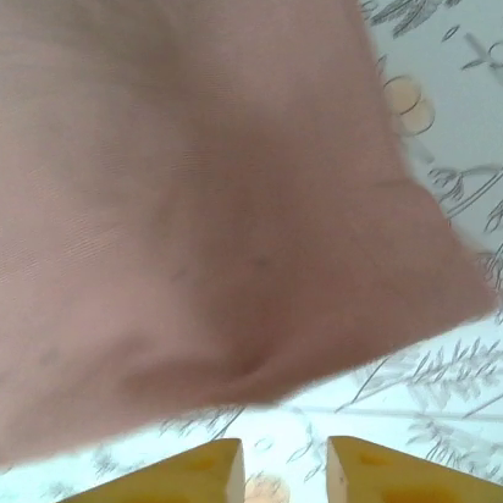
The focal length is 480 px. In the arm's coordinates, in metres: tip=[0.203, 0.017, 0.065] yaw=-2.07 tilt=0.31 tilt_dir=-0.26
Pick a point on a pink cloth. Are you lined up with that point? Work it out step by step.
Pink cloth: at (158, 213)
Spot straight below the gripper: (294, 384)
Offset right in the image ≈ -0.040 m
Offset up in the image ≈ 0.048 m
Image right, in the arm's axes = (cos(yaw), sin(yaw)) = (cos(-2.07), sin(-2.07)) = (-0.479, -0.878)
Image up, in the arm's axes = (-sin(yaw), cos(yaw)) = (0.878, -0.479)
Move = offset right * image right + offset up * image up = -0.040 * (-0.479, -0.878) + 0.048 * (0.878, -0.479) = (0.061, 0.012) m
Target = tip + move = (0.203, 0.017) + (0.061, 0.012) = (0.264, 0.029) m
Length of the move = sqrt(0.061^2 + 0.012^2) = 0.062 m
Lined up (within 0.02 m)? 0.062 >= 0.02, so no
